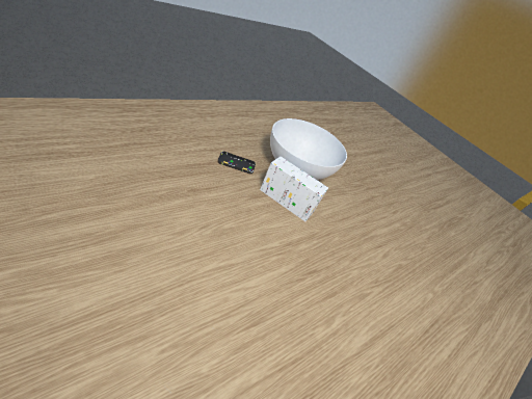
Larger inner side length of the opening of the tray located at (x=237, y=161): 10.7 cm
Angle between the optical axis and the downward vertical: 49 degrees
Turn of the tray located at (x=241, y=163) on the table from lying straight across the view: 7 degrees
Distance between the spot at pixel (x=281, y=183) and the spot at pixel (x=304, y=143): 29.0 cm
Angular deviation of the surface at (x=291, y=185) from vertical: 0 degrees
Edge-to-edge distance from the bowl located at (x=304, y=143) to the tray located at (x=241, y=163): 5.9 cm
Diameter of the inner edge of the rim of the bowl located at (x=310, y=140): 24.0 cm
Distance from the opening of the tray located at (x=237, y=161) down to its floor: 0.8 cm
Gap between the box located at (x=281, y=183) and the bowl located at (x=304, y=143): 2.0 cm
